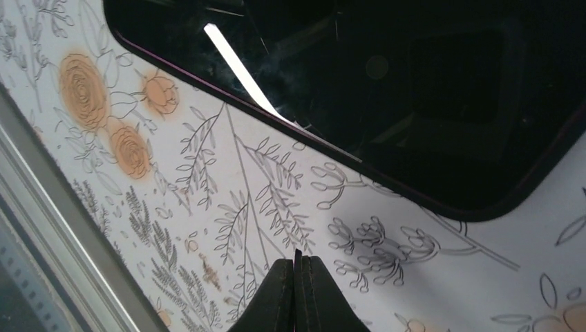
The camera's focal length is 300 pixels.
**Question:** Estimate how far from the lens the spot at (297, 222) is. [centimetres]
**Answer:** about 11.6 cm

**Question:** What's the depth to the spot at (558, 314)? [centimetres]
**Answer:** about 8.6 cm

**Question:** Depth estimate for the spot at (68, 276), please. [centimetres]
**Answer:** about 21.3 cm

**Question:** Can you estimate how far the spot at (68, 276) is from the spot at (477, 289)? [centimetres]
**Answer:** about 25.6 cm

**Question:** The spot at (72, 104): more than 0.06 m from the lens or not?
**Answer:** yes

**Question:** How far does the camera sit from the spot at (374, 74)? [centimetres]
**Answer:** about 8.3 cm

